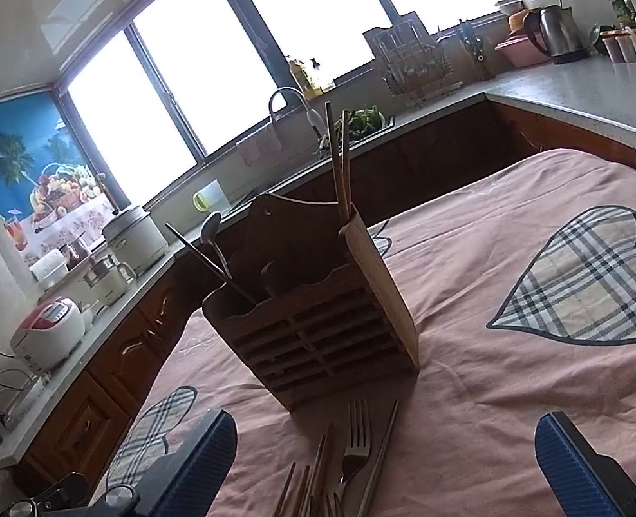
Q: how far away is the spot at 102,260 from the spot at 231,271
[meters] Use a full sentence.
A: A straight line from the spot at 231,271 to the spot at 102,260 would be 1.502 meters long.
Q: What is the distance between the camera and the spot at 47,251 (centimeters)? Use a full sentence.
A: In this image, the depth of the spot at 47,251 is roughly 178.9 centimeters.
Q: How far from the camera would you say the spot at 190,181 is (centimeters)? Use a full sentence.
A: In camera coordinates, the spot at 190,181 has a depth of 214.0 centimeters.
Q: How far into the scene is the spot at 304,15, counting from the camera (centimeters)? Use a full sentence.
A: Along the camera's viewing axis, the spot at 304,15 is 185.3 centimeters out.
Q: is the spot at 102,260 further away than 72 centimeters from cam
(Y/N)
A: Y
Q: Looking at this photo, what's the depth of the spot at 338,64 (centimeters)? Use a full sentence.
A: Seen from the camera, the spot at 338,64 lies at a depth of 191.8 centimeters.
